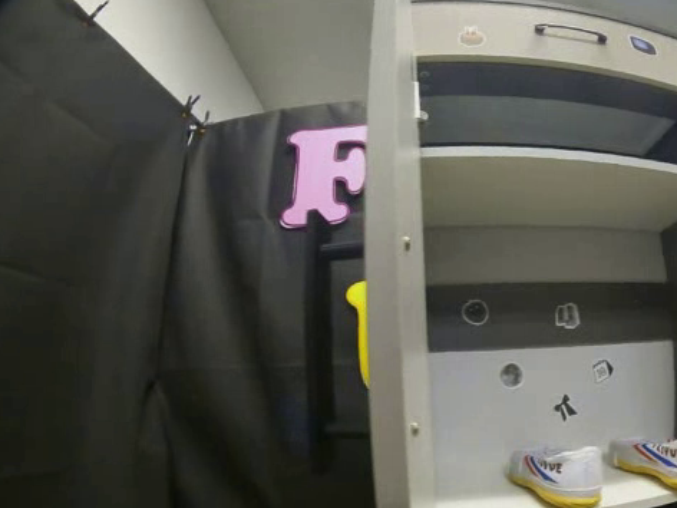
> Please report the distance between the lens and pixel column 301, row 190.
Looks like 119.7 cm.
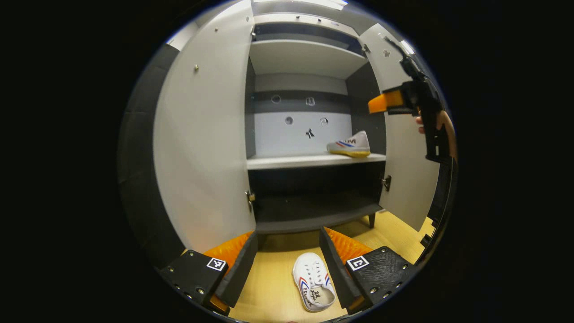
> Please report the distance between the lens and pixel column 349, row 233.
Looks like 47.2 cm.
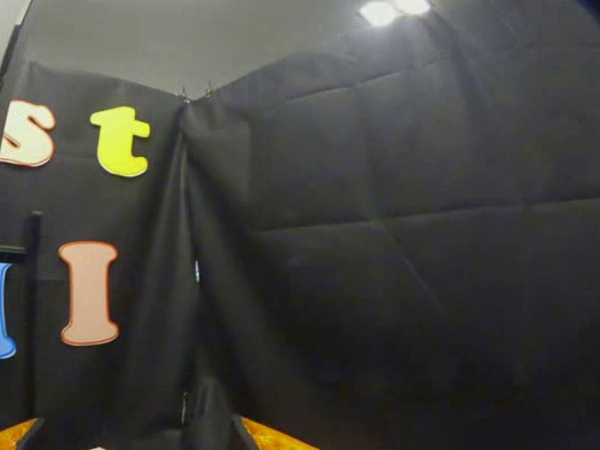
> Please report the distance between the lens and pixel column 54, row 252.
Looks like 75.7 cm.
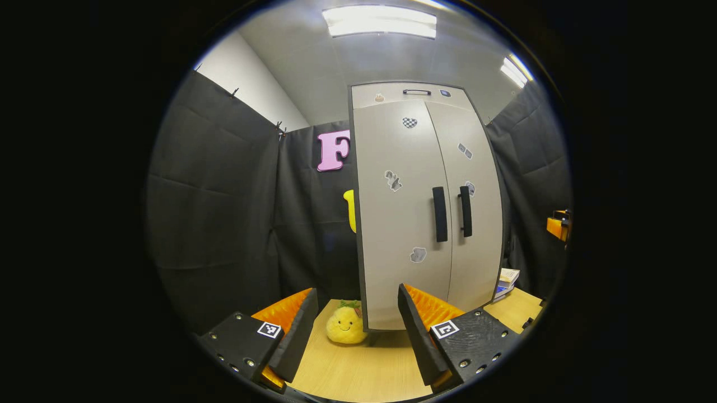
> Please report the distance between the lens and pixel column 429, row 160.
Looks like 45.6 cm.
